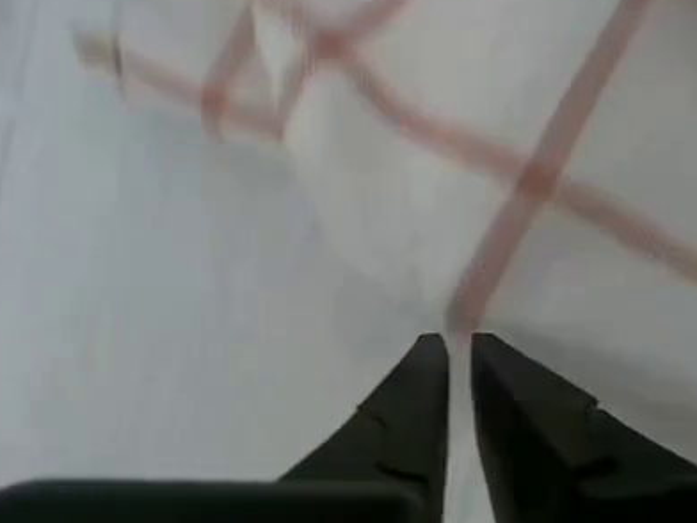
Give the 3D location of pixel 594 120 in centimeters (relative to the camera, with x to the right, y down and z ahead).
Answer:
(6.0, -3.5, 13.5)

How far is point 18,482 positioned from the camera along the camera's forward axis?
225mm

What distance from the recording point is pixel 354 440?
6.7 centimetres

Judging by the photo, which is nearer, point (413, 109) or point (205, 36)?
point (413, 109)

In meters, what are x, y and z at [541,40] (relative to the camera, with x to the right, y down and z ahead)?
(0.048, -0.055, 0.140)

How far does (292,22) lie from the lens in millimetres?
172

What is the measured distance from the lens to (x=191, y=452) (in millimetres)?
191

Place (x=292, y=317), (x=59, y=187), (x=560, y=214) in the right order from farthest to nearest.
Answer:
(x=59, y=187)
(x=292, y=317)
(x=560, y=214)

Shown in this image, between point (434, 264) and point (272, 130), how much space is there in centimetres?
6.5

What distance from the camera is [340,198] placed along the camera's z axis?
6.57 inches

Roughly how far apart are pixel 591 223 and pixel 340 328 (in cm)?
7.5

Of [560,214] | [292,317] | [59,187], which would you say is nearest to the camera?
[560,214]

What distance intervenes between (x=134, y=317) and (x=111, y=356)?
17mm

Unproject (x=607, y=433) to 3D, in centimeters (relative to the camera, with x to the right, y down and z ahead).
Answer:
(3.0, 2.0, 6.5)

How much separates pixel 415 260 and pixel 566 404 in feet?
0.280

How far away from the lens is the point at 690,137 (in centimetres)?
12.9

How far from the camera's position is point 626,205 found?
133 mm

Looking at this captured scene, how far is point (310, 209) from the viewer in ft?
0.566

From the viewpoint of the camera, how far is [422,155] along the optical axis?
0.506ft

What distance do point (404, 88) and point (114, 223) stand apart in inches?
4.44

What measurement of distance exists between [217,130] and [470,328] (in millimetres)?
101

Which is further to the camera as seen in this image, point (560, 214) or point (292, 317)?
point (292, 317)

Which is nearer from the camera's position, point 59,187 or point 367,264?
point 367,264
